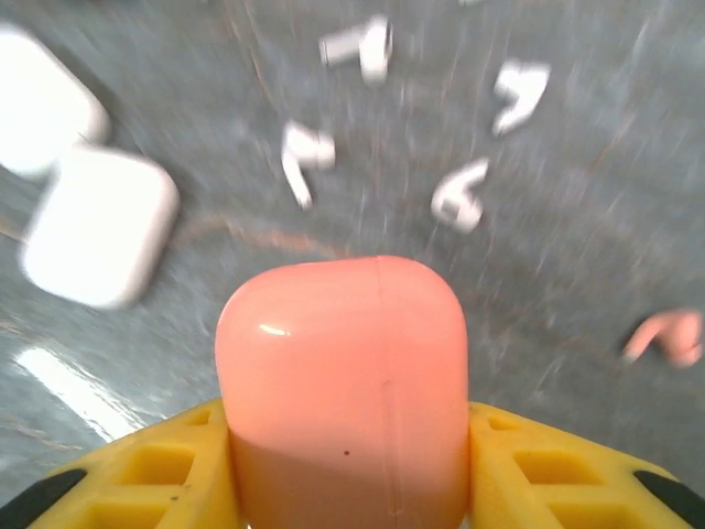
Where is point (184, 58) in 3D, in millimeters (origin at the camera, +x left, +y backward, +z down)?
(79, -196, -92)

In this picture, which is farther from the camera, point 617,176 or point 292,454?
point 617,176

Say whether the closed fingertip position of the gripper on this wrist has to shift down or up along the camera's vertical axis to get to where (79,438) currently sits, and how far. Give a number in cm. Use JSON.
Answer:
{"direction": "down", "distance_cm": 3.2}

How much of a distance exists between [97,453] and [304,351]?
0.122ft

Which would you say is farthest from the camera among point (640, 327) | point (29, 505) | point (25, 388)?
point (640, 327)

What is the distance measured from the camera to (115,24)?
0.644ft

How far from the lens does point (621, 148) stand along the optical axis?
0.670ft

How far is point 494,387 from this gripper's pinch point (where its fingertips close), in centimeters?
10.2

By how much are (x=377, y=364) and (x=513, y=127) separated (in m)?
0.170

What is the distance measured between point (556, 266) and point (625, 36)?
0.129m

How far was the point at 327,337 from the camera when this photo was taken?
6.9 cm

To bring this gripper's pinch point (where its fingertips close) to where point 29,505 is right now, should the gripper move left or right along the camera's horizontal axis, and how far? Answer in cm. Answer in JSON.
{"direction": "left", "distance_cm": 4.3}

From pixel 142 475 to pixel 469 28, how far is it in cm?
22.5

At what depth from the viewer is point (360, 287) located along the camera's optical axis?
7.2cm

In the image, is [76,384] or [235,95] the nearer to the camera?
[76,384]

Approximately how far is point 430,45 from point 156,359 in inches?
7.36

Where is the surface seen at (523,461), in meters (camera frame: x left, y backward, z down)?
(-0.027, -0.070, 0.033)

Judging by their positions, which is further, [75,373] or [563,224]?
[563,224]

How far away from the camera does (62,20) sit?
195 millimetres

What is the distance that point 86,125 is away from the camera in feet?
0.564

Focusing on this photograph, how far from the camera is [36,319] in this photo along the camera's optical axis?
0.169m

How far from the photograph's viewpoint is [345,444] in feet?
0.230

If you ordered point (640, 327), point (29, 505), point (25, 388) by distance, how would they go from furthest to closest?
1. point (640, 327)
2. point (25, 388)
3. point (29, 505)

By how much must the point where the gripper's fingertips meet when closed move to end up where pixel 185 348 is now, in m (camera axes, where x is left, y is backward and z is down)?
(0.069, -0.077, 0.000)

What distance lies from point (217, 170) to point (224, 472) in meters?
0.146

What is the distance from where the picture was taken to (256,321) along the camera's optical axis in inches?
2.74

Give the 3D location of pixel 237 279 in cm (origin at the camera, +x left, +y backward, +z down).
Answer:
(4.9, -17.8, 0.8)
